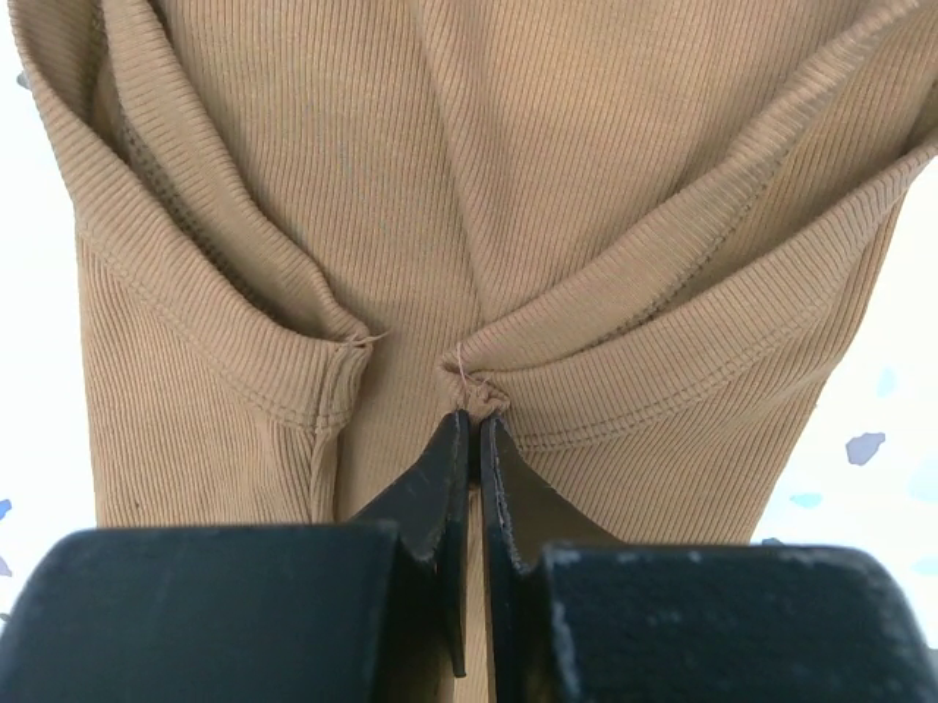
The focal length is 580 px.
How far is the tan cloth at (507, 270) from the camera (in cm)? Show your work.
Physical size ≈ 19.4 cm
Edges: (81, 270), (877, 270)
Apparent size = 877 − 81 = 796 px
Depth = focal length × physical size / apparent size = 580 × 19.4 / 796 = 14.1 cm
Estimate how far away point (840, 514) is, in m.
0.16
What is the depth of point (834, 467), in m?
0.15
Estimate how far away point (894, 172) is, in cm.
12.0
